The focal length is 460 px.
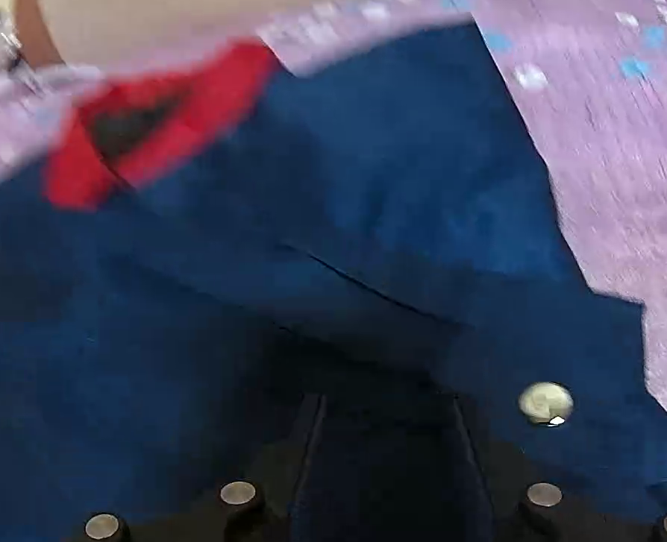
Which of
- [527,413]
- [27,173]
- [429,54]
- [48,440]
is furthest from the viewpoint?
[27,173]

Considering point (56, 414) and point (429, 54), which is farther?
point (429, 54)

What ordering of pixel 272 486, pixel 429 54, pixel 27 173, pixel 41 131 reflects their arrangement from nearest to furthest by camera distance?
pixel 272 486 < pixel 429 54 < pixel 27 173 < pixel 41 131

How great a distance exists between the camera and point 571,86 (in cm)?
22.8

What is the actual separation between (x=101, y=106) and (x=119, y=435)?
276 millimetres

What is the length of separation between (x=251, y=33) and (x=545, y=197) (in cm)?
31.3

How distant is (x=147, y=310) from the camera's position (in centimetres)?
17.4

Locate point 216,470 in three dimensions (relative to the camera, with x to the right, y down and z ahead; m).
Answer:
(-0.040, 0.066, 0.140)

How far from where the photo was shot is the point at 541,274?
0.498 feet

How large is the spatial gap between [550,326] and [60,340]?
0.198 meters

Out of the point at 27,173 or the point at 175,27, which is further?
the point at 175,27

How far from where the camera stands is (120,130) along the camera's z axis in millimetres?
289

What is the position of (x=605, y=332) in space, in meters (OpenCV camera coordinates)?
(0.090, 0.020, 0.132)

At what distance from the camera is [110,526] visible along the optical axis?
0.212 ft

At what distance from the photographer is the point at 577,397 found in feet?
0.423

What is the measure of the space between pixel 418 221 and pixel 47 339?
17.1 cm

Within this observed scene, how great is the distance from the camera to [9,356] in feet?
0.593

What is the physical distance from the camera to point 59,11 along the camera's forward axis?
15.97 inches

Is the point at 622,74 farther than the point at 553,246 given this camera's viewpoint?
Yes

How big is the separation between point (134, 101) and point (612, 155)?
321 millimetres

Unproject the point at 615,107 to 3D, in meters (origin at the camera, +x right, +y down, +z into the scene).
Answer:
(0.157, -0.095, 0.211)

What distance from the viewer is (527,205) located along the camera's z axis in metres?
0.169

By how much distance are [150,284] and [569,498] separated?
16.7cm
